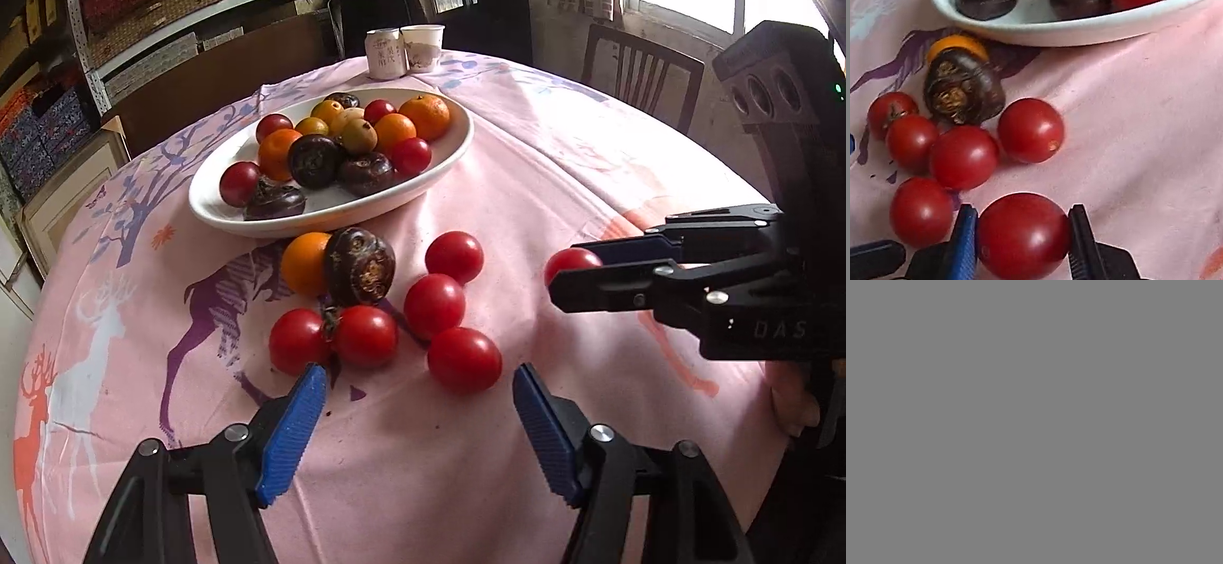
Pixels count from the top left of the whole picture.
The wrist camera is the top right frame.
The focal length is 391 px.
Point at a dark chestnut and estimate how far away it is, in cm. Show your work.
Pixel: (963, 86)
Endpoints: (924, 86), (1001, 86)
Size in pixels = 1001 - 924 = 77 px
True size ≈ 4.0 cm
Distance from the camera = focal length · true size / size in pixels = 391 · 4.0 / 77 = 20.3 cm
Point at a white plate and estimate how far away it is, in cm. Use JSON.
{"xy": [1175, 6], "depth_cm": 16.9}
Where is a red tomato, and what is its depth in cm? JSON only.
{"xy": [1023, 236], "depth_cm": 11.1}
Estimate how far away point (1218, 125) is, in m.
0.155
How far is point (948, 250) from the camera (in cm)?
9.8
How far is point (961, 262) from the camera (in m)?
0.094
